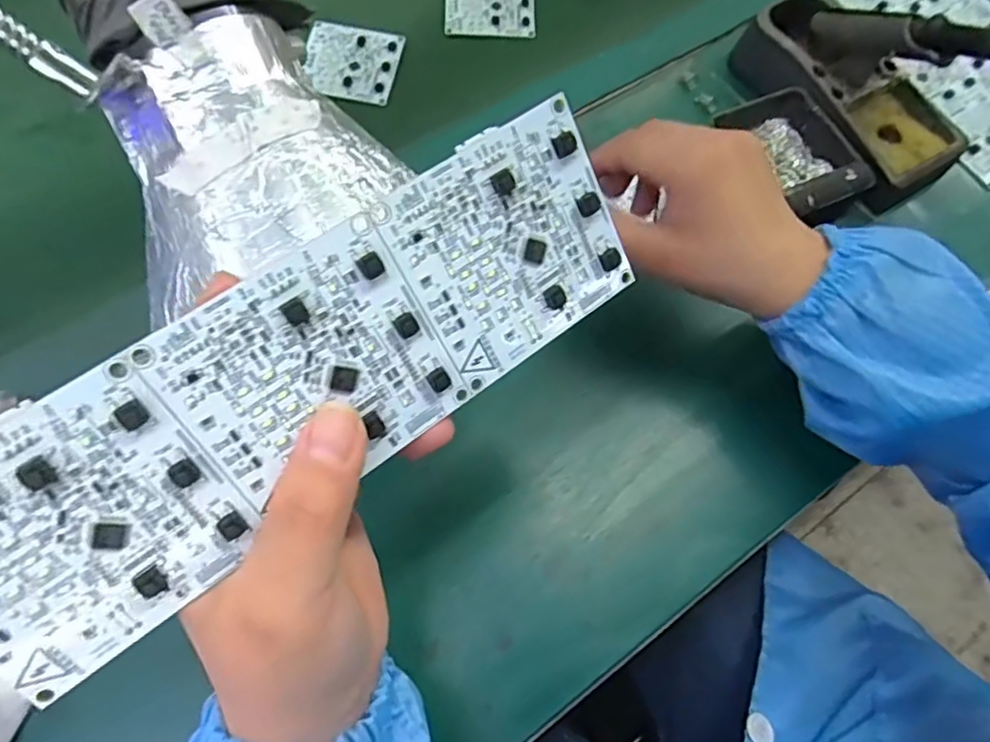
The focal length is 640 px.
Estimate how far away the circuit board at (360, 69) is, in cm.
48.5
